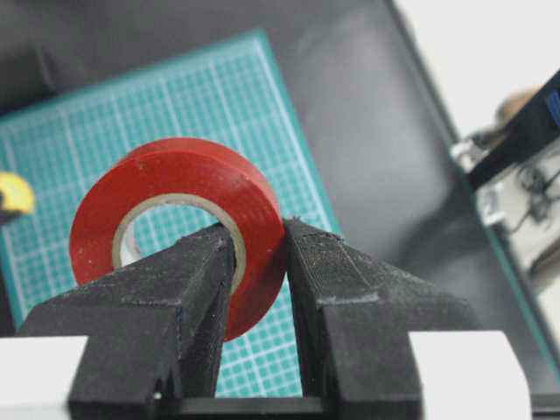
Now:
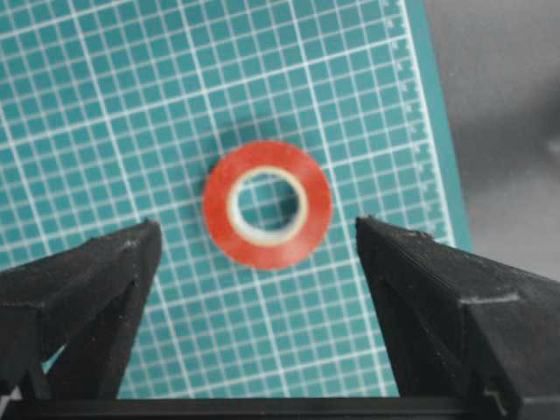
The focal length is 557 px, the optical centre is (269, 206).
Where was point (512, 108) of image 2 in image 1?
[388, 242]
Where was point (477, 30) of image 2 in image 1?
[362, 203]
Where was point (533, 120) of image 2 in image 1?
[401, 247]
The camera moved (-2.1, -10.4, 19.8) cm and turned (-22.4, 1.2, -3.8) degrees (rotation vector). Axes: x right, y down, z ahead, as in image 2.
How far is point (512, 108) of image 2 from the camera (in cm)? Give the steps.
Match in image 1: (388, 242)
Lens distortion: small
Without the rotation = (388, 242) rotated by (22.4, -1.2, 3.8) degrees = (386, 26)
Shift in x = 386 - 512 = -126 px
Pixels from centre = 386 - 269 = 117 px
Depth = (focal length * move right - pixels from centre * move ahead) / shift = (557 * (-2.1) - 117 * 19.8) / (-126) = (-1169.7 - 2316.6) / (-126) = -3486.3 / (-126) = 27.7 cm
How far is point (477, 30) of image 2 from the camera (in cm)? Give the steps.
Match in image 1: (362, 203)
Lens distortion: small
Without the rotation = (362, 203) rotated by (22.4, -1.2, 3.8) degrees = (365, -20)
Shift in x = 365 - 477 = -112 px
Pixels from centre = 365 - 269 = 96 px
Depth = (focal length * move right - pixels from centre * move ahead) / shift = (557 * (-2.1) - 96 * 19.8) / (-112) = (-1169.7 - 1900.8) / (-112) = -3070.5 / (-112) = 27.4 cm
